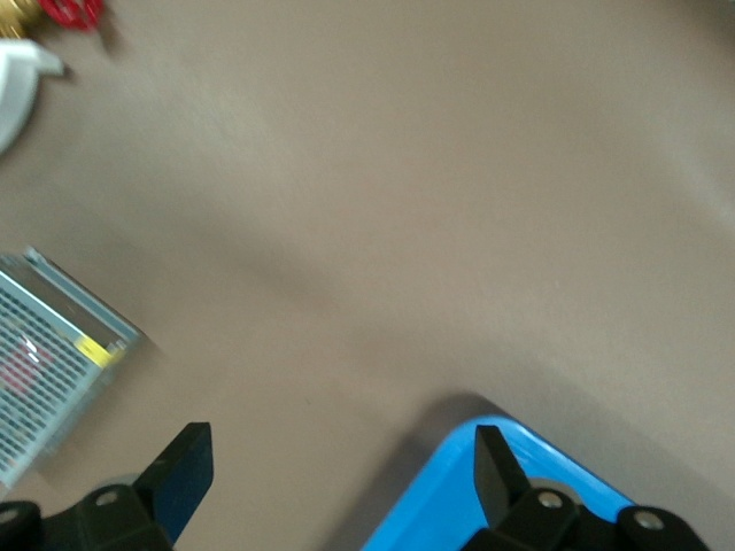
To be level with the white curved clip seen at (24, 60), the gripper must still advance 13 cm.
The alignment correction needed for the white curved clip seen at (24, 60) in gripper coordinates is 21 cm to the left and 19 cm up.
